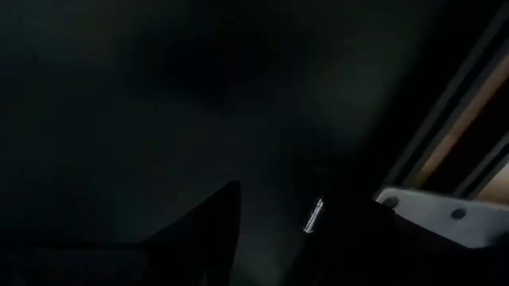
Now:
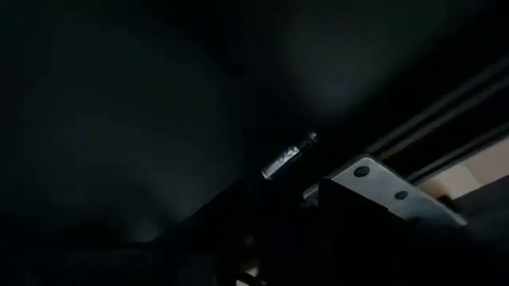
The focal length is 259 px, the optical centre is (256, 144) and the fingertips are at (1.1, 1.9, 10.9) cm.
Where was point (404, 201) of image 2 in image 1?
[465, 220]
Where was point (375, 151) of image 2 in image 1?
[395, 179]
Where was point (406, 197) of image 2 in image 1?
[465, 215]
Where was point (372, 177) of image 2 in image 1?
[406, 205]
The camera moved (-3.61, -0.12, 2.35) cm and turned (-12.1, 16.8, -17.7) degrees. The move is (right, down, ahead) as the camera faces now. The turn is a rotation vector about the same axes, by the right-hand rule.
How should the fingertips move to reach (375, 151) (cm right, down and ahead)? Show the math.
Same point in image 1: (395, 179)
Lens distortion: small
Without the rotation = (395, 179) rotated by (12.1, -16.8, 17.7) degrees = (301, 149)
Parallax in x = 301 - 375 = -74 px
Pixels from centre = 301 - 256 = 45 px
Depth = (focal length * move right - pixels from centre * move ahead) / parallax = (259 * (-3.61) - 45 * 2.35) / (-74) = (-934.99 - 105.75) / (-74) = -1040.74 / (-74) = 14.1 cm
Right of the camera = (x - centre x) * depth / focal length = (375 - 256) * 14.1 / 259 = 6.5 cm
Down from the camera = (y - centre y) * depth / focal length = (151 - 144) * 14.1 / 259 = 0.4 cm
Offset = (right, down, depth) - fingertips = (6.5, 0.4, 14.1) - (1.1, 1.9, 10.9) = (5.4, -1.5, 3.2) cm
If I closed now, would that point be between the fingertips? no
